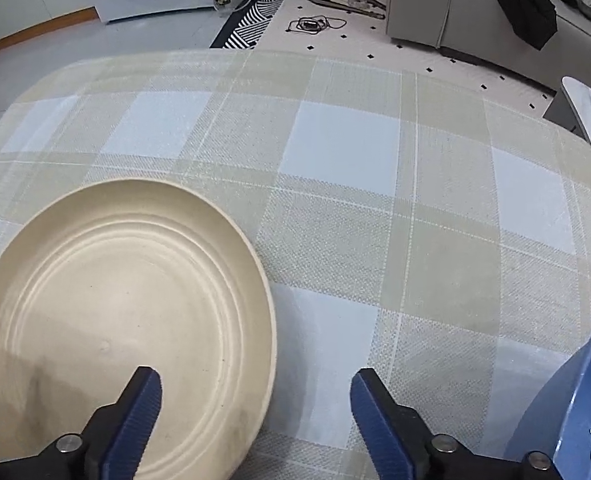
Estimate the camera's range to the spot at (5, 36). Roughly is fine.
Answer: 145cm.
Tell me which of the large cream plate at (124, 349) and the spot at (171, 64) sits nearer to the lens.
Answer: The large cream plate at (124, 349).
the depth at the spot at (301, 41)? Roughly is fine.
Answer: 114cm.
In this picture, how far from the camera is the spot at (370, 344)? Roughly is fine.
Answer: 18cm.
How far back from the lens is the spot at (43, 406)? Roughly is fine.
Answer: 16cm.
